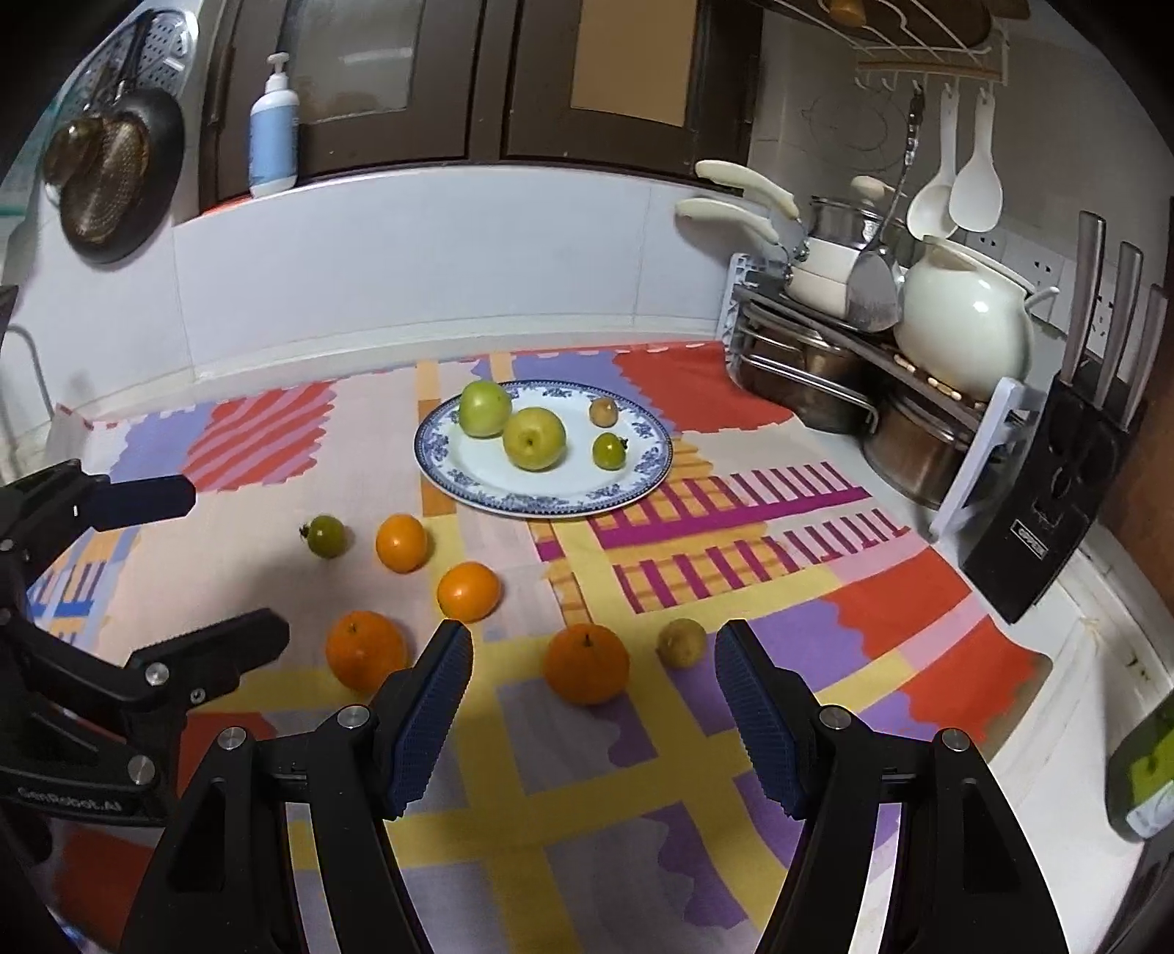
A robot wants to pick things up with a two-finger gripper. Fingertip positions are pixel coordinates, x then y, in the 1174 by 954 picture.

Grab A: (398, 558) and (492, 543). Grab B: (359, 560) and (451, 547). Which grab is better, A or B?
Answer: B

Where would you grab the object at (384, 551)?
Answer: [[364, 564], [444, 544]]

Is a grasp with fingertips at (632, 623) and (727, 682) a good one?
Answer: Yes

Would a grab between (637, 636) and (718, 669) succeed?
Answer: Yes

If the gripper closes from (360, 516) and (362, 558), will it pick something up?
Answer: No

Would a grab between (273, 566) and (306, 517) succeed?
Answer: No

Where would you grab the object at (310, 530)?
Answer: [[295, 556], [359, 540]]

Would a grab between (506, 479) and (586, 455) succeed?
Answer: No

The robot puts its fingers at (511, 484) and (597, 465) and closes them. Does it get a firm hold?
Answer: No

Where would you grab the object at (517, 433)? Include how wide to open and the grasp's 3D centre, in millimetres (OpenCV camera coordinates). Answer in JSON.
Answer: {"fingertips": [[496, 465], [575, 445]], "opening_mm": 69, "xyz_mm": [-44, -38, 349]}

